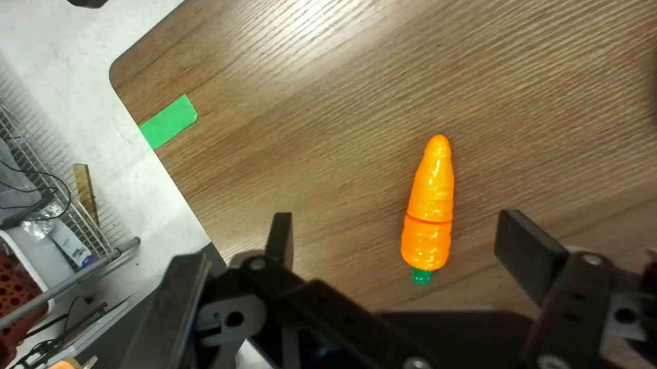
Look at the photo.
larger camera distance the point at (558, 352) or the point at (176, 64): the point at (176, 64)
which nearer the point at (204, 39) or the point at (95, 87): the point at (204, 39)
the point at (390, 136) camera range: 289 millimetres
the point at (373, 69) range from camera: 277 millimetres
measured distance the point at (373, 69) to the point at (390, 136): 51 millimetres
